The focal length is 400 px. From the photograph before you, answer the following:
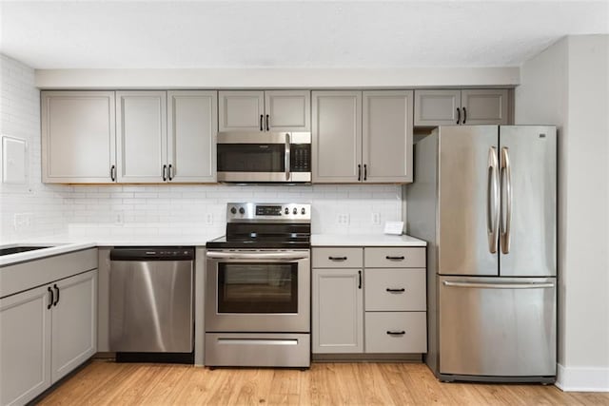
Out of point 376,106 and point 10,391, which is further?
point 376,106

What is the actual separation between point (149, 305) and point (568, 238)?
2.99 m

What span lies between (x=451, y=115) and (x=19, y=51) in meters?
3.38

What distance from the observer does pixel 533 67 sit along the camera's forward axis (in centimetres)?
303

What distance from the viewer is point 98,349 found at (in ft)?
9.96

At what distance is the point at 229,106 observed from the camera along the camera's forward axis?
3344mm

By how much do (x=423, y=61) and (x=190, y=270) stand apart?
243cm

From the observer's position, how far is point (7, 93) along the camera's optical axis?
2977 millimetres

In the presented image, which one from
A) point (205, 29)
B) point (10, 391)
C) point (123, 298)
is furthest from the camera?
point (123, 298)

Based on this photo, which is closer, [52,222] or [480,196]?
[480,196]

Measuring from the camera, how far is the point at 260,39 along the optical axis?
270 centimetres

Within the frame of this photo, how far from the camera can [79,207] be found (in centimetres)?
369

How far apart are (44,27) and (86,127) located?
39.6 inches

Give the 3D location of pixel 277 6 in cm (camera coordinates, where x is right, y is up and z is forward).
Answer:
(-15, 111, 224)

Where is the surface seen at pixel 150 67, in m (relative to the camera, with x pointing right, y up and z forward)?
(-1.27, 1.11, 3.26)

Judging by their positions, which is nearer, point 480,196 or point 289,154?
point 480,196

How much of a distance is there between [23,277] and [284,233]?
1966mm

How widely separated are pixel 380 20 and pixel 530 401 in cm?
256

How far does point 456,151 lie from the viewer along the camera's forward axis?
2.72 metres

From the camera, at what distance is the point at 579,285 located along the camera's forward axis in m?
2.63

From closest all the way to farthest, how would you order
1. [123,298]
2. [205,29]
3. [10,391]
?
[10,391] < [205,29] < [123,298]

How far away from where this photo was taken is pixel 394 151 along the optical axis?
3.34 meters

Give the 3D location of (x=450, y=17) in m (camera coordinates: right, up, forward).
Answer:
(0.88, 1.11, 2.38)
